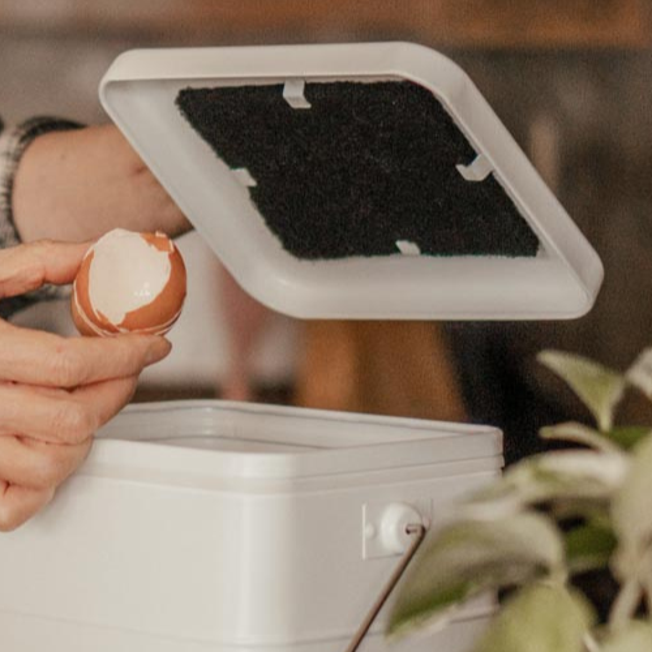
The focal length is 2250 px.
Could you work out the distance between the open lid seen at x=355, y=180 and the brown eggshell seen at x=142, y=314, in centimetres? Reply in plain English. distance from the open lid seen at x=355, y=180 to the brown eggshell seen at x=142, y=314 is roughly 12.0 centimetres
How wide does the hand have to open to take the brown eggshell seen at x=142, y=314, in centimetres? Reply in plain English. The true width of the brown eggshell seen at x=142, y=314 is 4.3 centimetres.
